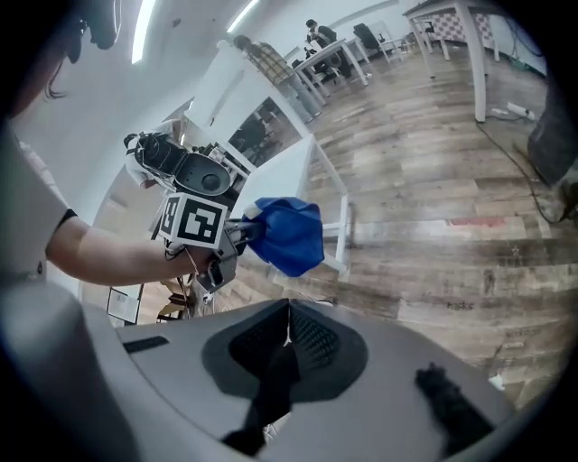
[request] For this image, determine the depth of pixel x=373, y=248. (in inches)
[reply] 21.2 inches, roughly.
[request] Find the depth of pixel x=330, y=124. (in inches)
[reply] Maybe 50.0 inches.
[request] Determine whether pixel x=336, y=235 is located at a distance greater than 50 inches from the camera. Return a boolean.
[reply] False
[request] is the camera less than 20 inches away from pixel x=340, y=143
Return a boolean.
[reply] False
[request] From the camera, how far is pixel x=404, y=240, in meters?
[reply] Depth: 0.462 meters.
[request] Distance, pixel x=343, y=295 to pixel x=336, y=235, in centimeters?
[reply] Somewhere around 30.3 centimeters.
